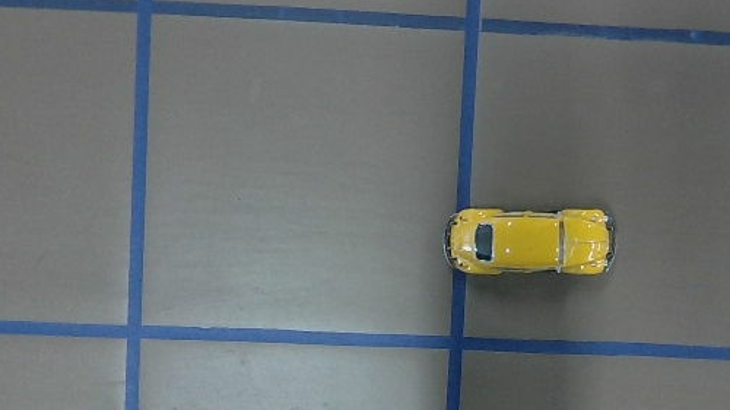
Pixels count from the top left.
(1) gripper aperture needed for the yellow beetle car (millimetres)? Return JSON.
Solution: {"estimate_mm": 43}
